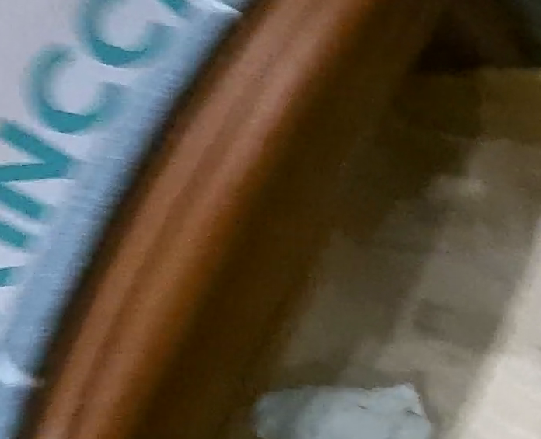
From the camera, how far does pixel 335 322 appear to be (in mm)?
324

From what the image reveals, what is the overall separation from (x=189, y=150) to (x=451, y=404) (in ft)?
0.642

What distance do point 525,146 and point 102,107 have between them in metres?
0.261

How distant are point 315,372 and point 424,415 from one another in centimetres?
8.8

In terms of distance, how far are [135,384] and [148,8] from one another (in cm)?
15.1

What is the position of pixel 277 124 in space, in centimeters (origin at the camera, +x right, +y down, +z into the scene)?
(0.2, -3.3, 16.1)

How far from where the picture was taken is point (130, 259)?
5.92 inches

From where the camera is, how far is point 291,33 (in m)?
0.172

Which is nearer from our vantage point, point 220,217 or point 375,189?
point 220,217

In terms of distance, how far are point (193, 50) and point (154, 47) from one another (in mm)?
35

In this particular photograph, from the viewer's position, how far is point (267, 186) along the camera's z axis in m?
0.166

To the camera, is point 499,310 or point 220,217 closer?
point 220,217

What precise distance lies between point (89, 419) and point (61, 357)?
0.074ft

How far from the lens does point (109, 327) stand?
0.143m

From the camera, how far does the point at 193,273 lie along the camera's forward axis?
5.82 inches

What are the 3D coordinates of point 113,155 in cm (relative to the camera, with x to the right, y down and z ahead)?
(-5.3, -2.4, 15.8)

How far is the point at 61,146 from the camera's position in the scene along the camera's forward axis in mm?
182

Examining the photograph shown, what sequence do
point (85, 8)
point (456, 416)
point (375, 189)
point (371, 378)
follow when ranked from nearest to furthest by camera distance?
1. point (85, 8)
2. point (456, 416)
3. point (371, 378)
4. point (375, 189)

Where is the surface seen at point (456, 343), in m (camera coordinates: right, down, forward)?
(0.109, 0.069, 0.257)

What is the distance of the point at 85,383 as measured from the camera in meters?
0.137

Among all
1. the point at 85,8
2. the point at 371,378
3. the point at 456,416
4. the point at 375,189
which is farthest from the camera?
the point at 375,189

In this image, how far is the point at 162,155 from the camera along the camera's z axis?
0.534 feet
